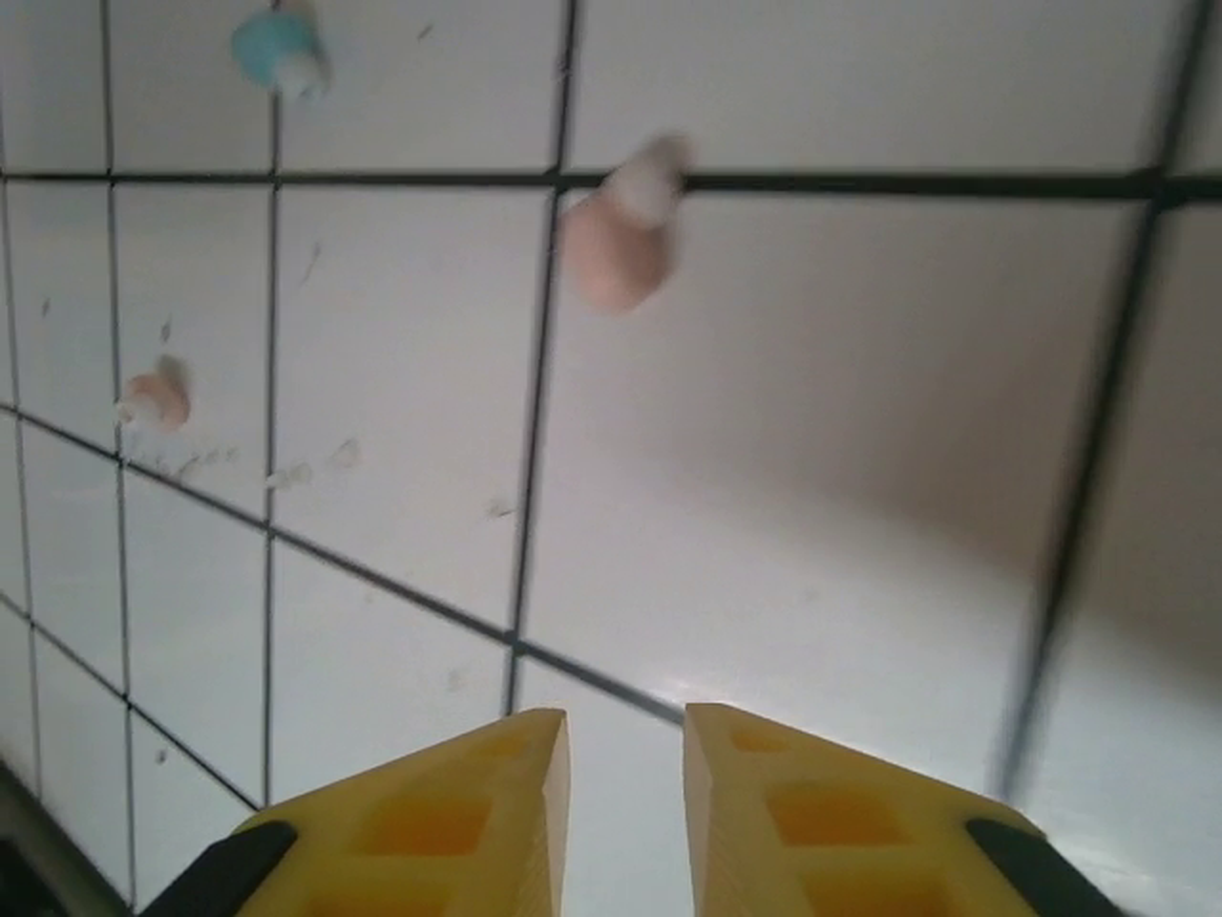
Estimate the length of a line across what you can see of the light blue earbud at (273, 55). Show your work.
Actual size: about 2.1 cm
Edges: (238, 64), (321, 43)
Size in the image = sqrt((321 - 238)^2 + (64 - 43)^2) = 86 px
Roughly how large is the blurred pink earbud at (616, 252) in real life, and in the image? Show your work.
Actual size: about 2.9 cm
Edges: (608, 312), (630, 155)
Size in the image = sqrt((630 - 608)^2 + (312 - 155)^2) = 159 px
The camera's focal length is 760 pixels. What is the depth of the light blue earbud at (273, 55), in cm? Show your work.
Depth = focal length * actual size / size in the image = 760 * 2.1 / 86 = 18.6 cm
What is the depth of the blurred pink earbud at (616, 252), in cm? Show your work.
Depth = focal length * actual size / size in the image = 760 * 2.9 / 159 = 13.9 cm
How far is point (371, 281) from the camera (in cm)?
18.6
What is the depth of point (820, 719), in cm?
13.1
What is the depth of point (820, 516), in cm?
12.7
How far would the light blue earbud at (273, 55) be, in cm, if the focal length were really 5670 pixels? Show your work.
Depth = focal length * actual size / size in the image = 5670 * 2.1 / 86 = 138.5 cm
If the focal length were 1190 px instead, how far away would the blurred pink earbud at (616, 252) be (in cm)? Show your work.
Depth = focal length * actual size / size in the image = 1190 * 2.9 / 159 = 21.7 cm
